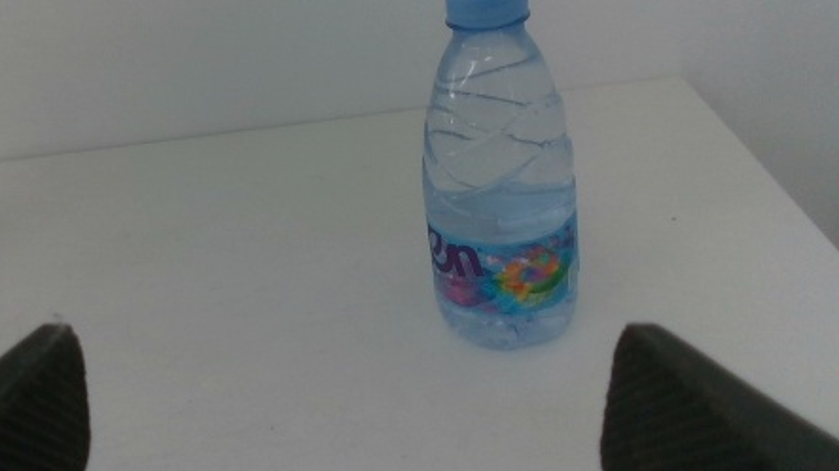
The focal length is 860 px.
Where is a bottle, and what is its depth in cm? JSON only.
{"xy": [497, 142], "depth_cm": 33.0}
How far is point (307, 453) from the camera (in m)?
0.346
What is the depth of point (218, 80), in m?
0.632
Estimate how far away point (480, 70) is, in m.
0.326
